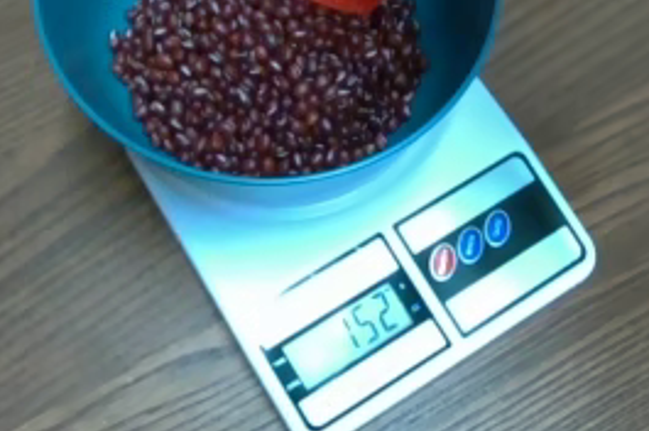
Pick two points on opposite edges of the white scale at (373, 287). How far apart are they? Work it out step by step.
Real size ≈ 15.1 cm
Edges: (220, 309), (518, 134)
Size in the image = √((518 - 220)² + (309 - 134)²) = 346 px
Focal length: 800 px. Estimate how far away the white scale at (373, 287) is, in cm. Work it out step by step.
Depth = focal length × real size / size in the image = 800 × 15.1 / 346 = 34.9 cm
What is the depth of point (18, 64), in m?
0.381
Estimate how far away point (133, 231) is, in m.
0.356
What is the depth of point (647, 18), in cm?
40.5
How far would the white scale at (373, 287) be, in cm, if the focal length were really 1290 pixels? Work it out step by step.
Depth = focal length × real size / size in the image = 1290 × 15.1 / 346 = 56.3 cm
